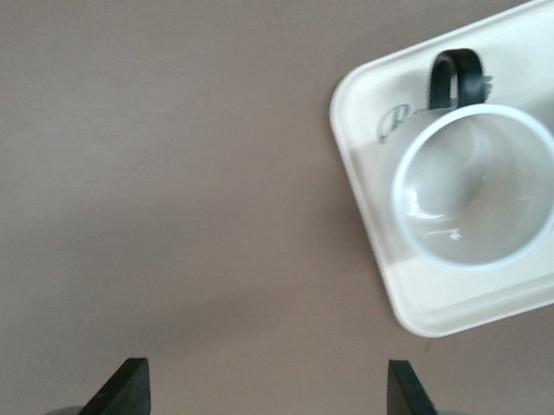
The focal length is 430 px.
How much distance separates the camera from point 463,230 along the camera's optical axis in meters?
0.314

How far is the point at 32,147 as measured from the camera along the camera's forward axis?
335 mm

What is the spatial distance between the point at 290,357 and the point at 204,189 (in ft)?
0.529

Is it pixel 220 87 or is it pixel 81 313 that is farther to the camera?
pixel 81 313

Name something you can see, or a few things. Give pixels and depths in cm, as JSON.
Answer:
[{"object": "cup", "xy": [480, 187], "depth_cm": 31.6}]

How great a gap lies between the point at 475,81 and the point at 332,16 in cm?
11.5

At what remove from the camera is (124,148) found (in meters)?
0.331

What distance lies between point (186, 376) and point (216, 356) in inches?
1.37

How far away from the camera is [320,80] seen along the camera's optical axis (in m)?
0.309

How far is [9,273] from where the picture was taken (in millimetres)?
363

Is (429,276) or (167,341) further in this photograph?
(167,341)

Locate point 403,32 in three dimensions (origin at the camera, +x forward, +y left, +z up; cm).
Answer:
(29.8, -8.8, 12.1)

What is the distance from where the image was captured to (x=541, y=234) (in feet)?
0.801

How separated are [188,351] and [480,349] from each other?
249 millimetres

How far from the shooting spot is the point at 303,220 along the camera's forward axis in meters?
0.336

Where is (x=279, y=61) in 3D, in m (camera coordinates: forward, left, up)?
(0.308, -0.002, 0.103)

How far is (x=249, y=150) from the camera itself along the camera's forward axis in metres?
0.325

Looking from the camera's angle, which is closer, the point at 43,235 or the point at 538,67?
the point at 538,67
